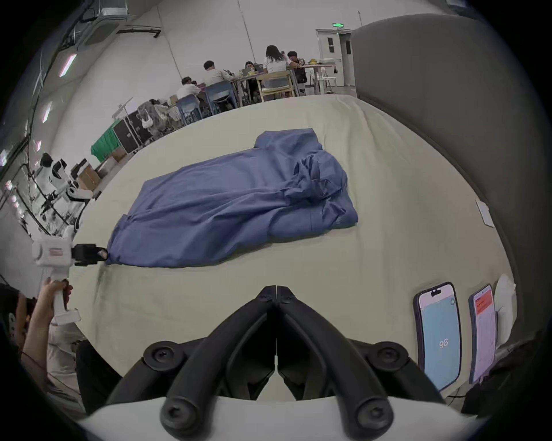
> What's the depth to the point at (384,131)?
about 16.7 inches
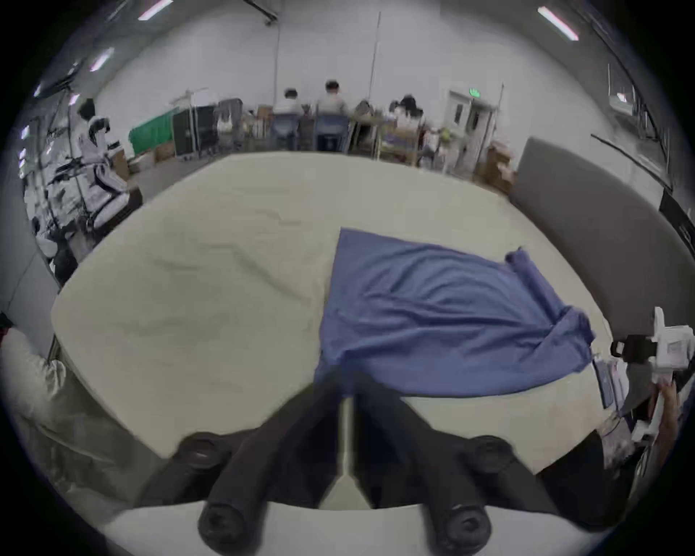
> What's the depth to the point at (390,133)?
about 91.7 inches
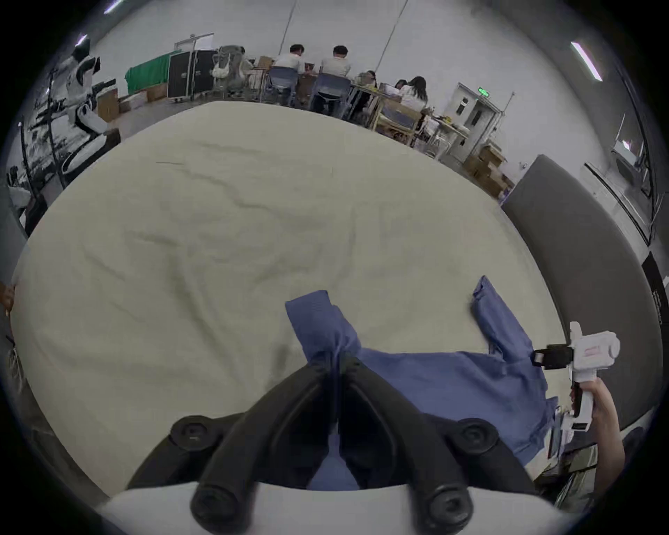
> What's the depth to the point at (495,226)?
about 25.3 inches
